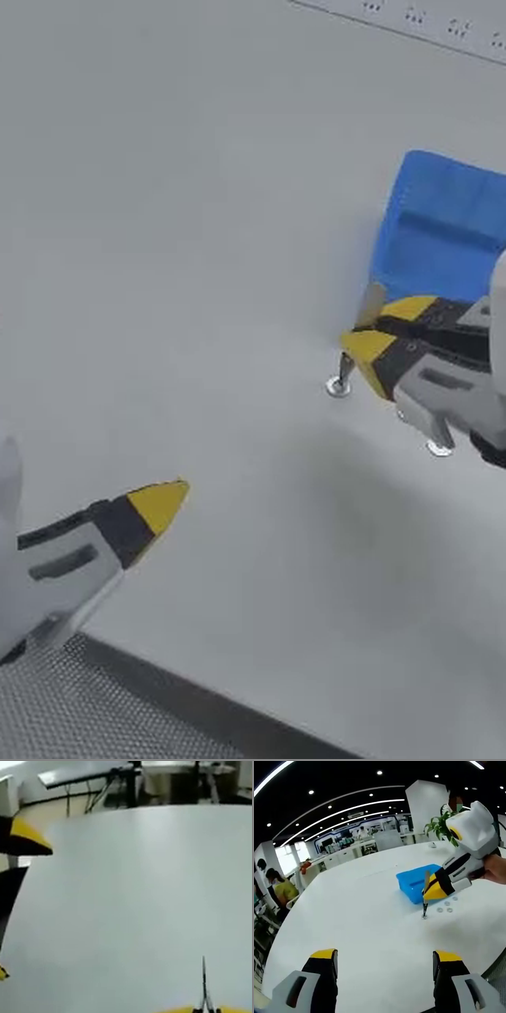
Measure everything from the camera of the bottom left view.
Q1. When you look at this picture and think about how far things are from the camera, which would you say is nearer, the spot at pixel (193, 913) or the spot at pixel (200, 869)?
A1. The spot at pixel (193, 913)

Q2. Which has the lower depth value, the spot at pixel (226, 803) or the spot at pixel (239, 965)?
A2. The spot at pixel (239, 965)

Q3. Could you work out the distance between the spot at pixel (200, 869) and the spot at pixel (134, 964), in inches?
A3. Approx. 8 in

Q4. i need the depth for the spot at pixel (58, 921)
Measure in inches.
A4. Approx. 11 in

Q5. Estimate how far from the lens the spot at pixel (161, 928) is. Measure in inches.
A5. Approx. 10 in

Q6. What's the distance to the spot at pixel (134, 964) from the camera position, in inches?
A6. Approx. 9 in

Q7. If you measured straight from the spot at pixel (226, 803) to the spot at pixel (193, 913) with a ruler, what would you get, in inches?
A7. Approx. 81 in

